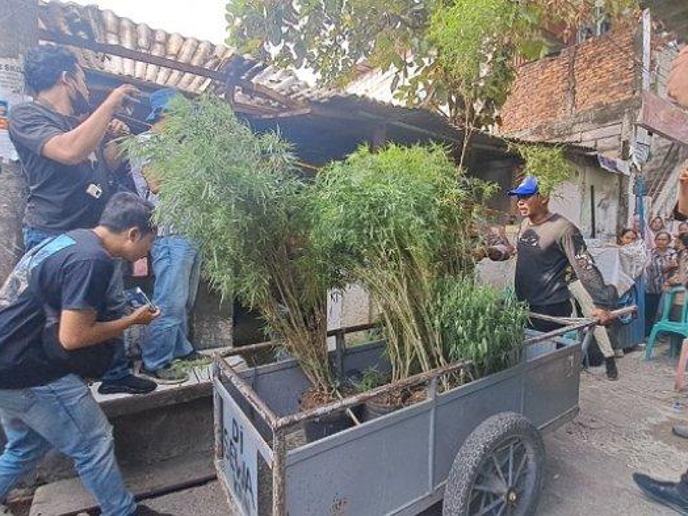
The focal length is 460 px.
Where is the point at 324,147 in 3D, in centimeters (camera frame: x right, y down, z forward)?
(-26, -152, 629)

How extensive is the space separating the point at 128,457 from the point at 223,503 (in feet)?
2.56

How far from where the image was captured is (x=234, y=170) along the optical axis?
7.14 ft

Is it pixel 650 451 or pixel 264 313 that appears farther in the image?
pixel 650 451

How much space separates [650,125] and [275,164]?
5.50 feet

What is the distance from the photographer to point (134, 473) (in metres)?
3.09

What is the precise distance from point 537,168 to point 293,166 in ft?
14.9

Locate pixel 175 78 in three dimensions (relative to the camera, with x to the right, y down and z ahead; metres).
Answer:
(-1.95, -2.09, 5.37)

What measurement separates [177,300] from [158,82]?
2932 millimetres

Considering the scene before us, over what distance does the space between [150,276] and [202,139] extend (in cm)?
228

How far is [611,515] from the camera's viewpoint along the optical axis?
2.71 m

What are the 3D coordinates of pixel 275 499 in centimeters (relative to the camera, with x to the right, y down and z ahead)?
(-25, 88, 167)

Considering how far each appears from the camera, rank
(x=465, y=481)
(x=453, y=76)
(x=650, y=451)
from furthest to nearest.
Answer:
(x=453, y=76) → (x=650, y=451) → (x=465, y=481)

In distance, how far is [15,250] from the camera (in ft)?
9.78

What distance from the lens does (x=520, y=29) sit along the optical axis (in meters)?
4.85

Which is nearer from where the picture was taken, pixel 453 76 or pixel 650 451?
pixel 650 451

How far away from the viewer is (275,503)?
167 cm

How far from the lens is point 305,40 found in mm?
6677

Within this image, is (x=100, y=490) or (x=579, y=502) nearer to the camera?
(x=100, y=490)

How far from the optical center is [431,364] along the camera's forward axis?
255 centimetres

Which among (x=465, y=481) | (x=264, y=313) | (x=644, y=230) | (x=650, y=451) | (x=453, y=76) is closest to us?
(x=465, y=481)

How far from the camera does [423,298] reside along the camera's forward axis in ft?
8.44

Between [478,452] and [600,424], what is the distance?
2.46 meters
